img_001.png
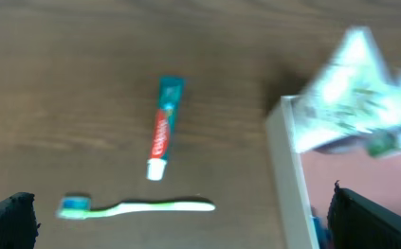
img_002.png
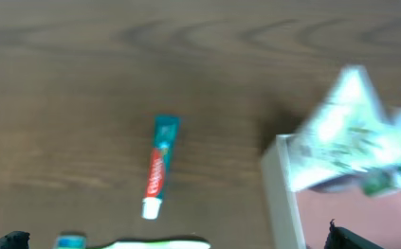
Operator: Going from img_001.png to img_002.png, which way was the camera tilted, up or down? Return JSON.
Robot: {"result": "up"}
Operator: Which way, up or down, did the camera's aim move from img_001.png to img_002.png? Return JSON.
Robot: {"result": "up"}
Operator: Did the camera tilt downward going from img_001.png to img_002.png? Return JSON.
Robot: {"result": "no"}
